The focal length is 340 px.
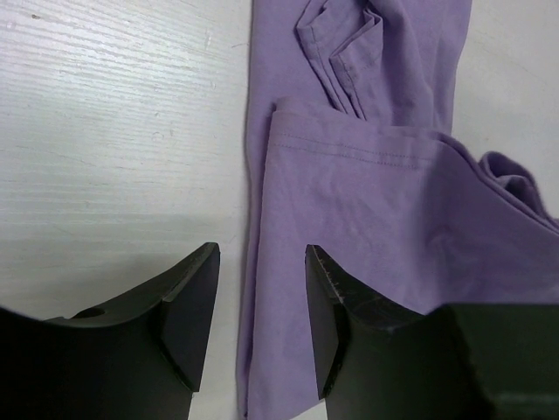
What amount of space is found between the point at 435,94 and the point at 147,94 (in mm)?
246

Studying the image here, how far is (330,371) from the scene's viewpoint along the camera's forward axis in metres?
0.087

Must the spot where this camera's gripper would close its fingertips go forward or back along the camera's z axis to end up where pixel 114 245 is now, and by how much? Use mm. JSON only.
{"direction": "forward", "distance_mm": 31}

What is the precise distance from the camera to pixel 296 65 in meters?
0.221

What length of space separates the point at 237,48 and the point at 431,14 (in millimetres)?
186

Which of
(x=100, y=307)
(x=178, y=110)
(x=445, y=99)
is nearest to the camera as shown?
(x=100, y=307)

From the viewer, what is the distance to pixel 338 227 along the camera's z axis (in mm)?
239

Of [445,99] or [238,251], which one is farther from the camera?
[445,99]

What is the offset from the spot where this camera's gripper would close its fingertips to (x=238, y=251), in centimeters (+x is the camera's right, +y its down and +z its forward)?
(-1.6, 0.8, 7.1)

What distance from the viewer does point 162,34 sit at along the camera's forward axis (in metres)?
0.177

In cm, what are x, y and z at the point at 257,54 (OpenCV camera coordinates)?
(-0.9, -9.6, 20.6)

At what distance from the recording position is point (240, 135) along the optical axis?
209 millimetres

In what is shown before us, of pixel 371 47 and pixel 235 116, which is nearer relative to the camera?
pixel 235 116

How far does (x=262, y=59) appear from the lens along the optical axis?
0.208m

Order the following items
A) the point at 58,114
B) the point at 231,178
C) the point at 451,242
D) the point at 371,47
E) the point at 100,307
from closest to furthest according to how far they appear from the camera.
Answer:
1. the point at 100,307
2. the point at 58,114
3. the point at 231,178
4. the point at 371,47
5. the point at 451,242

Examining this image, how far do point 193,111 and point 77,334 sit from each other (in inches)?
6.44

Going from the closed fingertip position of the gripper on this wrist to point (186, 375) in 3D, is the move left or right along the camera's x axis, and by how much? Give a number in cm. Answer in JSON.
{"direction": "left", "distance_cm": 2.0}

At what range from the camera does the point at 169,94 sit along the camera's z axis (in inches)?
7.23

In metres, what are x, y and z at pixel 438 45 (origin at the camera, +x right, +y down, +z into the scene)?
(0.143, -0.144, 0.293)

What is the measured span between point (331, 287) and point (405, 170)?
184 millimetres

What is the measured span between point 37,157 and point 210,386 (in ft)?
0.554

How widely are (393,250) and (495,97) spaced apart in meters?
0.224

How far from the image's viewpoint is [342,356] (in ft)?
0.239

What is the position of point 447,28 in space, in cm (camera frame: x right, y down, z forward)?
(15.2, -16.1, 29.6)

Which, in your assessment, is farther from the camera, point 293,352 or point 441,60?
point 441,60

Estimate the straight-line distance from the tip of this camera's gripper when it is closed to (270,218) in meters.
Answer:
0.066

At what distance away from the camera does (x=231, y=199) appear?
21.2 centimetres
